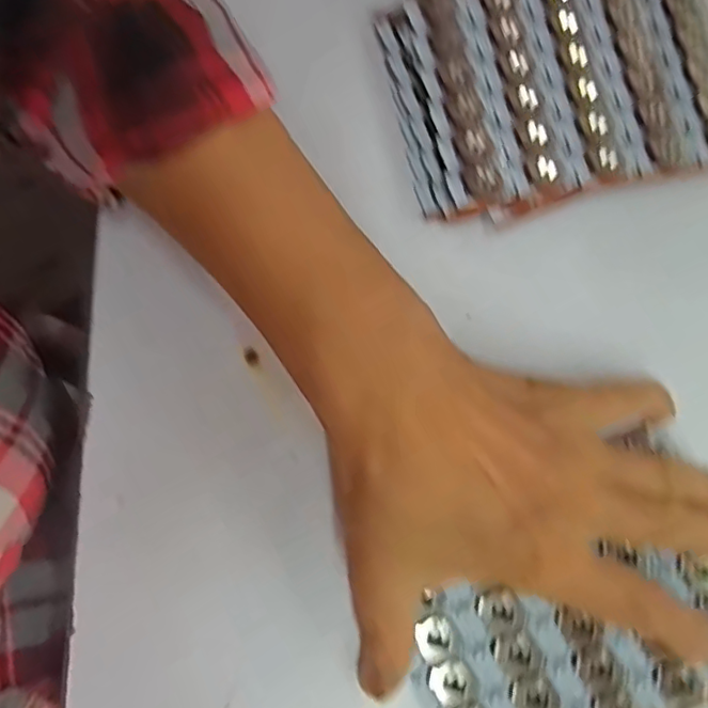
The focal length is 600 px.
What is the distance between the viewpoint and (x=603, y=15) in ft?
0.946

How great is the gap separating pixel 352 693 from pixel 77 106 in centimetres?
25.6

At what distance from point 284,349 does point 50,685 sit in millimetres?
182

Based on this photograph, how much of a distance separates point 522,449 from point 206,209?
5.52 inches

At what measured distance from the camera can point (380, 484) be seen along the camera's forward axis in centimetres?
21.1

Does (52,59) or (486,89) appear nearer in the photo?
(52,59)

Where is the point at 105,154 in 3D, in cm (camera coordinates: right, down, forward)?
(-8.8, -7.1, 20.9)

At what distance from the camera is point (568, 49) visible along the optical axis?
0.285 meters

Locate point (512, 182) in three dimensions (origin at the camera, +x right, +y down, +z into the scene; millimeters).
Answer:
(73, -80, 275)

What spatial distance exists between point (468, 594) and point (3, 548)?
18.8 cm

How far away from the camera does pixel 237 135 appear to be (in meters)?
0.212

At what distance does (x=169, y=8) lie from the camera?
0.656 feet

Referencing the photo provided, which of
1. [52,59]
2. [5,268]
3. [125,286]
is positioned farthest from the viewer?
[5,268]

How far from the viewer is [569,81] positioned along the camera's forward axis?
0.929 ft

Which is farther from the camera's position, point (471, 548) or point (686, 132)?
point (686, 132)

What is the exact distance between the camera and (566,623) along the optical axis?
0.881ft

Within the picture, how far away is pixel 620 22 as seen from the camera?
28.8 centimetres

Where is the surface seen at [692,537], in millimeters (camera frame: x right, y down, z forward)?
(137, 74, 249)

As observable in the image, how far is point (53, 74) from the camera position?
8.00 inches

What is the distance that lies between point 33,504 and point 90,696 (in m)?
0.086

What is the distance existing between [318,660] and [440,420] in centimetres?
13.6

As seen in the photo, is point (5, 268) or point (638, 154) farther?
point (5, 268)

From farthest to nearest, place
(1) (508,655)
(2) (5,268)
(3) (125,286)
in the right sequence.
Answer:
1. (2) (5,268)
2. (3) (125,286)
3. (1) (508,655)
